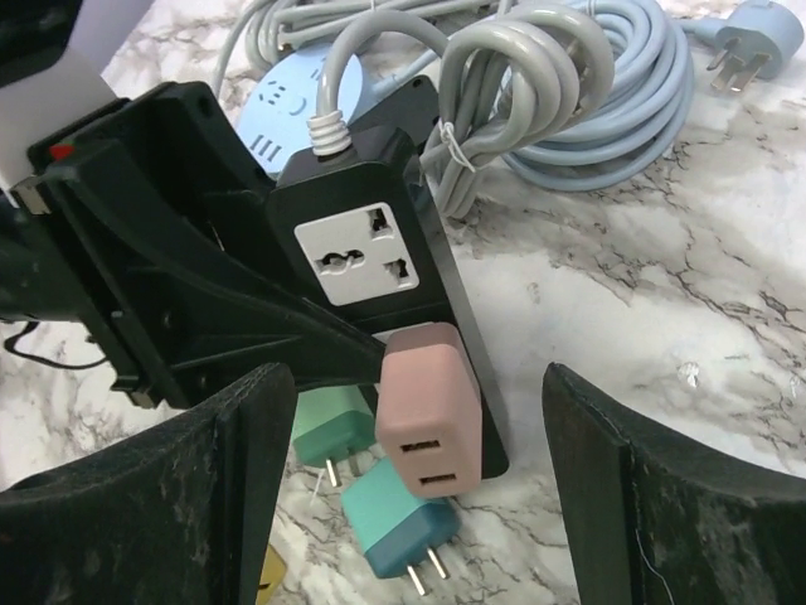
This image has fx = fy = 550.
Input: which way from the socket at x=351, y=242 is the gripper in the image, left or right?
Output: right
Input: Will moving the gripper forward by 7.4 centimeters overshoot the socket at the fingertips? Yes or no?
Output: yes
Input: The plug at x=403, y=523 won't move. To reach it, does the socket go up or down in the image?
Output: down
